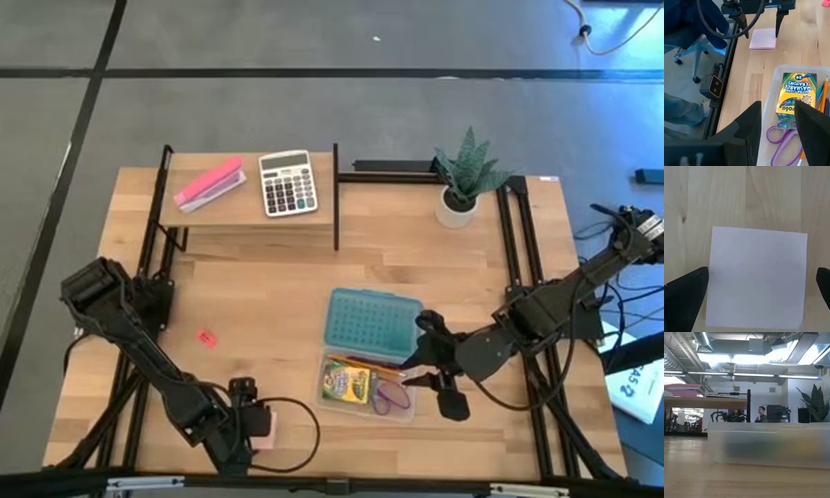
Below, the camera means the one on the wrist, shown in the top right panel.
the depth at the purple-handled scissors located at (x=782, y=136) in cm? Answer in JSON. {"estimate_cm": 28.6}
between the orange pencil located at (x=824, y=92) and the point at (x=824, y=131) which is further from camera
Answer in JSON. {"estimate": "orange pencil located at (x=824, y=92)"}
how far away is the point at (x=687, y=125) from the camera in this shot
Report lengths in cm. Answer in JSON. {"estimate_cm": 114.1}
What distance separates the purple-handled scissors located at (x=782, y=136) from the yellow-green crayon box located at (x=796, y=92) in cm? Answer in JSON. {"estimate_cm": 9.0}
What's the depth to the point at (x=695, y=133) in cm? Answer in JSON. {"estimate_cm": 116.2}
